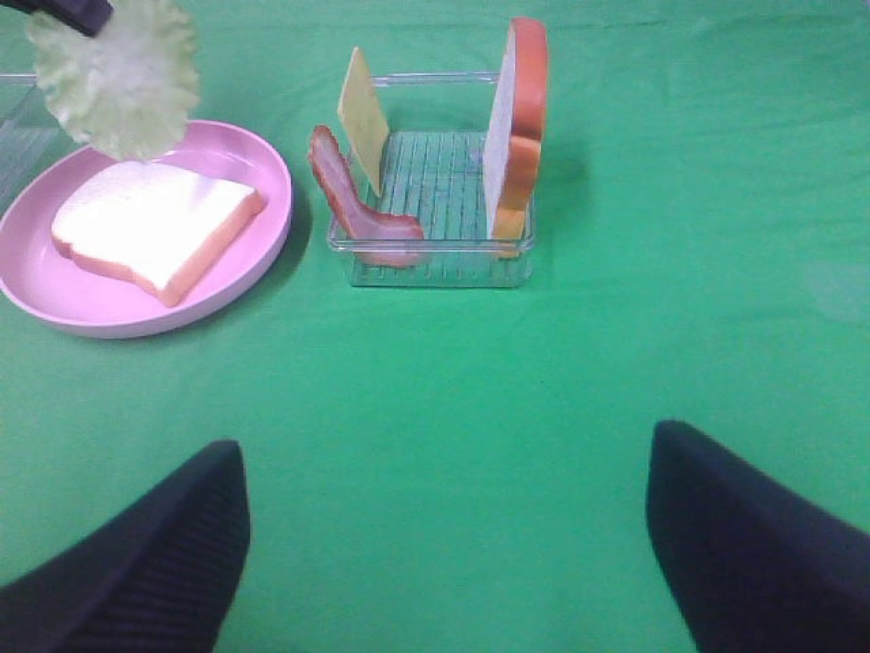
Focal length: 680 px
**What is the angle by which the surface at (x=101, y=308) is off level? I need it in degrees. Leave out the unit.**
7

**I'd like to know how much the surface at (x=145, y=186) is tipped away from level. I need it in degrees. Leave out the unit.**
2

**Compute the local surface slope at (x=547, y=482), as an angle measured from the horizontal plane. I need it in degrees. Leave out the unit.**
0

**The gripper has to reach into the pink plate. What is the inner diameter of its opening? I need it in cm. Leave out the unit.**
19.4

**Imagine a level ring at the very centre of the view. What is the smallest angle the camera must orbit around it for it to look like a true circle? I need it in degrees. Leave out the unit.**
38

